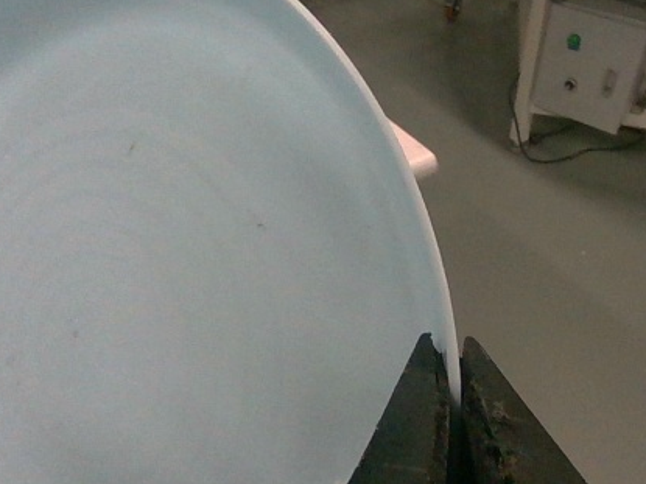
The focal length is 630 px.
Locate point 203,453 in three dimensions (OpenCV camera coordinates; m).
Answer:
(-0.024, 0.044, 0.134)

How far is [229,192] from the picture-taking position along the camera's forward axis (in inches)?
5.16

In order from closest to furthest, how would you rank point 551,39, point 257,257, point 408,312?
point 408,312, point 257,257, point 551,39

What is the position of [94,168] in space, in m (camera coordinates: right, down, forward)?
(-0.051, -0.017, 0.146)

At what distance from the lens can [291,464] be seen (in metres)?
0.114

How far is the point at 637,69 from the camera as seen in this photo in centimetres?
149.2

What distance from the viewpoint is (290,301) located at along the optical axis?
12.0cm

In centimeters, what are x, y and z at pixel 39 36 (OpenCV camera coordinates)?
(-6.3, -4.6, 14.5)

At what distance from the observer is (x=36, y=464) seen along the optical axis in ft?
0.495

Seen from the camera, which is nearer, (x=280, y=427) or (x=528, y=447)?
(x=528, y=447)

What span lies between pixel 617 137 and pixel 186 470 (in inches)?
80.34

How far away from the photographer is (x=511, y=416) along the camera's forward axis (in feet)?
0.254

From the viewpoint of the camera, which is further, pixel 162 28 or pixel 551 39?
pixel 551 39

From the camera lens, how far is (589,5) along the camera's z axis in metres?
1.505

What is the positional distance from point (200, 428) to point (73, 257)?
49mm

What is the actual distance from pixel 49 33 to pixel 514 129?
1.858m

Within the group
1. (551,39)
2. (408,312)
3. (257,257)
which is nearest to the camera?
(408,312)

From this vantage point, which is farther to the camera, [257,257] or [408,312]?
[257,257]

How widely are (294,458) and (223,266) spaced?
0.135 ft

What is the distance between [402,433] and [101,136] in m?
0.102

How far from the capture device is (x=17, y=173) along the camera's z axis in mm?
153

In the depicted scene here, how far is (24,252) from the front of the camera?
0.505 feet
